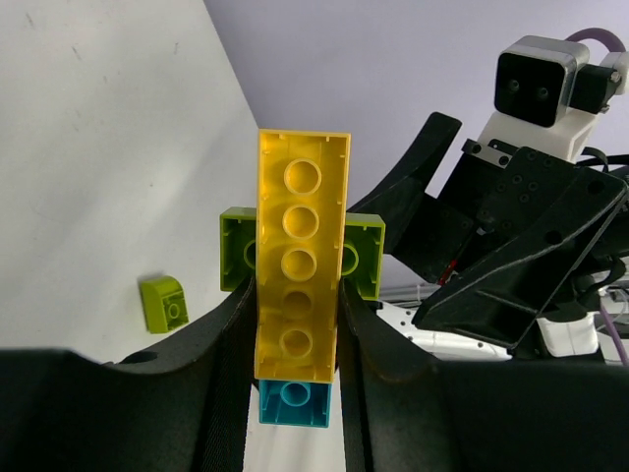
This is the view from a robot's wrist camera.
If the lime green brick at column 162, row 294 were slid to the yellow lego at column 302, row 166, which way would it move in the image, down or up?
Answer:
Up.
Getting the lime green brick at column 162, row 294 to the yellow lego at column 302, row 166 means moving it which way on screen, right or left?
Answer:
Right.
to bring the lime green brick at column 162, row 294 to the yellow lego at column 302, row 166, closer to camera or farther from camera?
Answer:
Closer.
